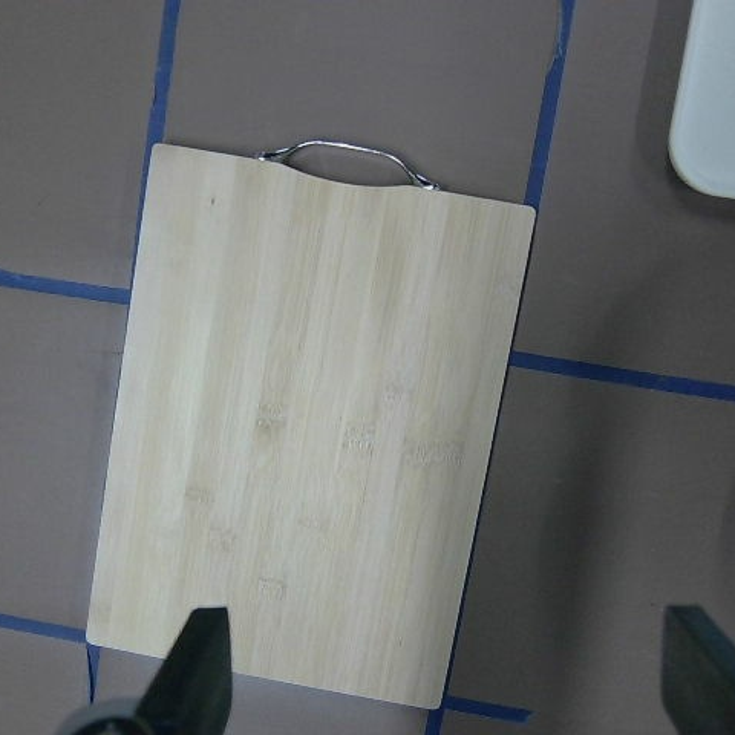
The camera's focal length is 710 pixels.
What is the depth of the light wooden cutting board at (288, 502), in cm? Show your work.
Real size ~ 32.9 cm
Edges: (259, 675), (343, 183)
Size in the image = sqrt((343 - 259)**2 + (675 - 183)**2) = 499 px
Depth = focal length * real size / size in the image = 710 * 32.9 / 499 = 46.8 cm
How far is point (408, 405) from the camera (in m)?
0.456
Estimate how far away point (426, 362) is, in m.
0.452
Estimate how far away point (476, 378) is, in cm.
45.2
